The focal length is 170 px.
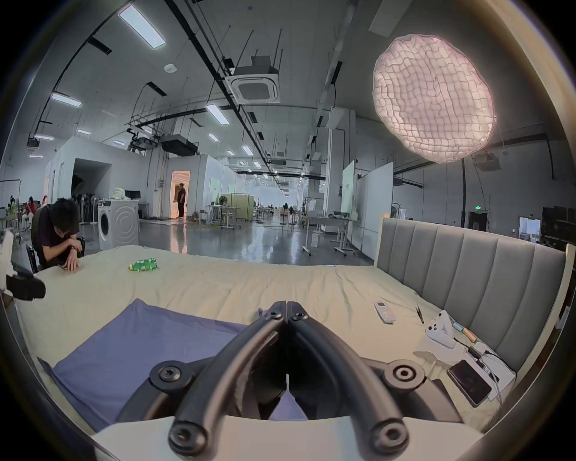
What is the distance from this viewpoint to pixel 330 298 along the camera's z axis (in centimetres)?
65.8

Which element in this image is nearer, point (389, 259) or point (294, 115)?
point (389, 259)

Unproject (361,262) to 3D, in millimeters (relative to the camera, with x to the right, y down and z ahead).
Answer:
(1331, 577, 2876)

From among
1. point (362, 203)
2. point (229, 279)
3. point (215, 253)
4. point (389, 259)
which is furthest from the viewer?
point (362, 203)

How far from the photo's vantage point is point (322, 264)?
2719 millimetres

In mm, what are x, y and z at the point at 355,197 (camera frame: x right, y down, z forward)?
(1686, -844, 4020)

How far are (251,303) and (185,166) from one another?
7.893 meters

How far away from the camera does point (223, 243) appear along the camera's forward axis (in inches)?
141.36

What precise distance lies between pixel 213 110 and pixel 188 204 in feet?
14.042

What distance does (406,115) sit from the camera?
0.766m

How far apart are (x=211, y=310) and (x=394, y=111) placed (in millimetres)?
1480

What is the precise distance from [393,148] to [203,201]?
8749mm

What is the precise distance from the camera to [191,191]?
21.168ft

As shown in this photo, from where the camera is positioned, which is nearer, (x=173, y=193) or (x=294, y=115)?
(x=294, y=115)

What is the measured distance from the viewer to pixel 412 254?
72.6cm

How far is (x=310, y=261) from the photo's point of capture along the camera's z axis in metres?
2.869

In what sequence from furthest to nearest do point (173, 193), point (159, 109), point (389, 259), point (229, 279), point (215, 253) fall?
point (173, 193)
point (159, 109)
point (215, 253)
point (389, 259)
point (229, 279)

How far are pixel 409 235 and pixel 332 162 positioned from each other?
5637mm

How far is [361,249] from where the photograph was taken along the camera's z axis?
11.495 feet

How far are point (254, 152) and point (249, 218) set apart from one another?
10.765 ft

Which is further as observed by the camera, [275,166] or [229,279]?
[275,166]

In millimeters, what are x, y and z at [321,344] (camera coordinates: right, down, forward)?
(15, 51, 65)

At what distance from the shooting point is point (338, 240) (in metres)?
4.775
